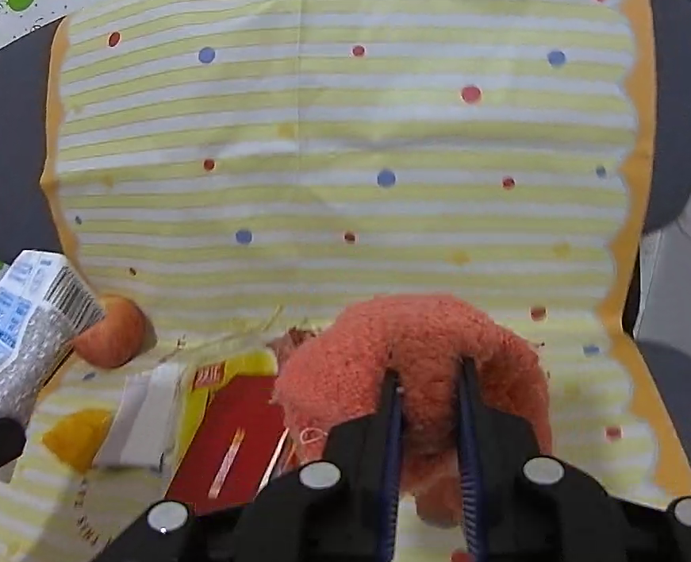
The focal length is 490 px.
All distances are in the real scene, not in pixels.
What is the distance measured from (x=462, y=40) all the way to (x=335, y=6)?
0.354 feet

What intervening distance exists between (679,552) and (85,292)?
0.754 ft

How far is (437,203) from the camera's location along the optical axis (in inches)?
15.60

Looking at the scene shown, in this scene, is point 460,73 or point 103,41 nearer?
point 460,73

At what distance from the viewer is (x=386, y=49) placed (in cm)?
36.4

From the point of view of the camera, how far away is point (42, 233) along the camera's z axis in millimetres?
478

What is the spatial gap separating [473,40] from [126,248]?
1.237 ft

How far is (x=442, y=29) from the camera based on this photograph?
0.352m

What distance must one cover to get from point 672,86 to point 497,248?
8.33 inches

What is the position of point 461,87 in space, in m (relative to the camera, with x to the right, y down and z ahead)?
(0.089, -0.154, 0.360)

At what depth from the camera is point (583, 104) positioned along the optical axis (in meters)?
0.340

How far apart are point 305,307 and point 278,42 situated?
9.48 inches

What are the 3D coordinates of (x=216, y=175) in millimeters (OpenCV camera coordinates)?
(-113, -89, 407)

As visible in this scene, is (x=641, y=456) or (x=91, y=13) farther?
(x=91, y=13)

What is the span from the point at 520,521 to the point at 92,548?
0.323 metres

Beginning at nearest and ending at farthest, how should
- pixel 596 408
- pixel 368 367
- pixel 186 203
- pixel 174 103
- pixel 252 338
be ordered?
pixel 368 367, pixel 596 408, pixel 174 103, pixel 186 203, pixel 252 338

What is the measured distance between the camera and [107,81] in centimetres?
40.3

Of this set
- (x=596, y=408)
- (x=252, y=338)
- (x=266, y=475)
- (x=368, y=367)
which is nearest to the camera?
(x=368, y=367)

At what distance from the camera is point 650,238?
0.675 meters

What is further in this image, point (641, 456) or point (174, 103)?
point (174, 103)

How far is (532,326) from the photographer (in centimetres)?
43.3

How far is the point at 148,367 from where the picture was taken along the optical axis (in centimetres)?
45.7

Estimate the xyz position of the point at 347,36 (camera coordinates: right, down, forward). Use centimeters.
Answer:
(-0.4, -19.8, 36.4)
